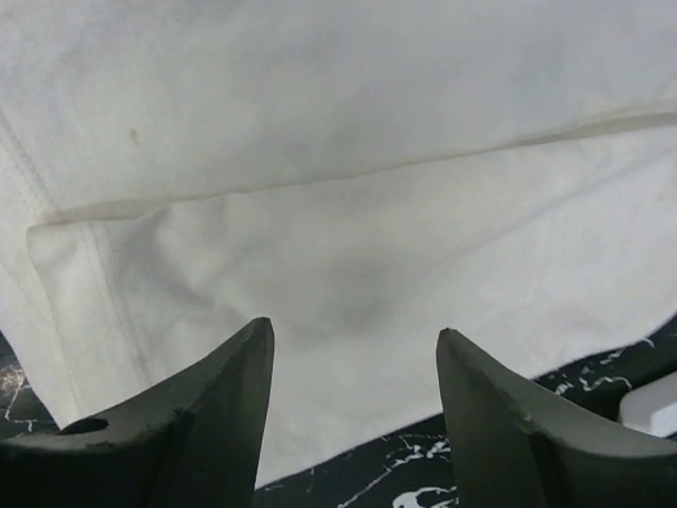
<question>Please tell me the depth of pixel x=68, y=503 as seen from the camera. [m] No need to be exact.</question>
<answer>0.05</answer>
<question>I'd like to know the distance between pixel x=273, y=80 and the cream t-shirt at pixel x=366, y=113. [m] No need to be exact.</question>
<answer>0.03</answer>
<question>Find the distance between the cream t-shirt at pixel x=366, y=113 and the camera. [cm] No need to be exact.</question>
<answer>18</answer>
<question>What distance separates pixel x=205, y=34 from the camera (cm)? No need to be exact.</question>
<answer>15</answer>
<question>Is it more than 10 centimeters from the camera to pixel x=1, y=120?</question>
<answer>yes</answer>
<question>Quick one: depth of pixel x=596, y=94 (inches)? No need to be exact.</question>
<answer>8</answer>
